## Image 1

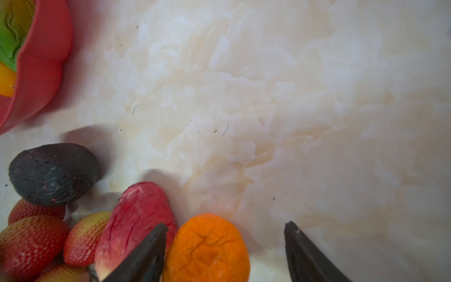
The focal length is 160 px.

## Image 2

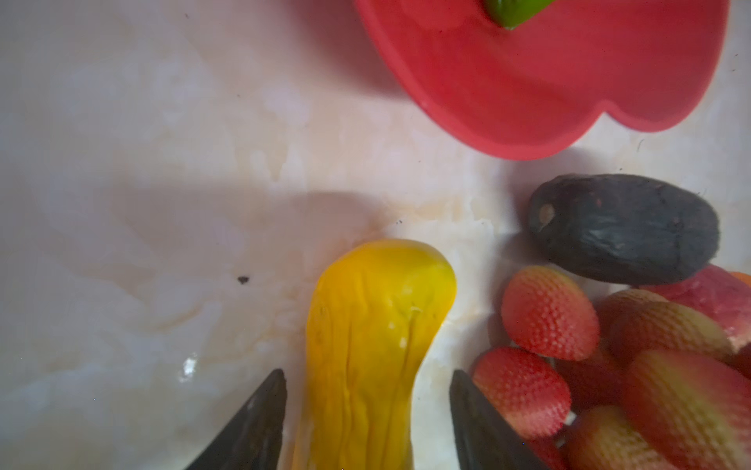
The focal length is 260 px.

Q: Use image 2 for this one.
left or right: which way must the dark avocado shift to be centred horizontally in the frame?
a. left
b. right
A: a.
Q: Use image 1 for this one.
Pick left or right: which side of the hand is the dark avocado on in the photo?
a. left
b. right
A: a.
